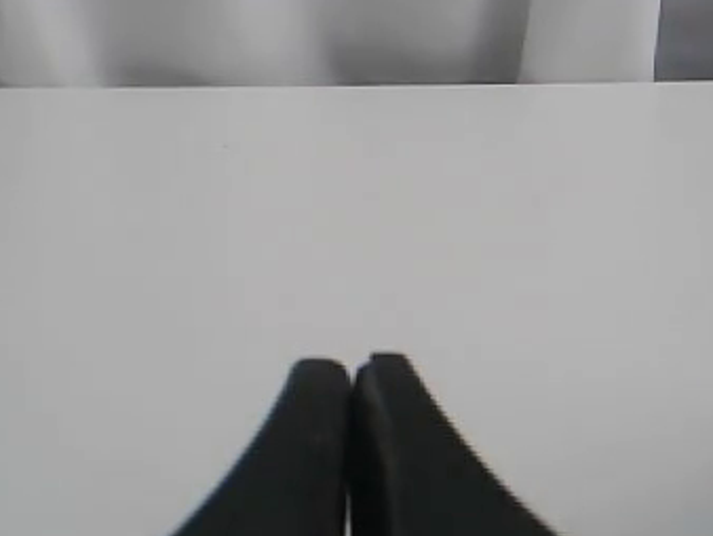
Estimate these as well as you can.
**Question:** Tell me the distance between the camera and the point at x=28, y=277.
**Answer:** Approximately 47.3 centimetres

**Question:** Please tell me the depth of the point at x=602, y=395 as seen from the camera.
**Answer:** Approximately 38.8 centimetres

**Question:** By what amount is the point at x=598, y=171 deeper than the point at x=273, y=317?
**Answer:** Approximately 10.6 centimetres

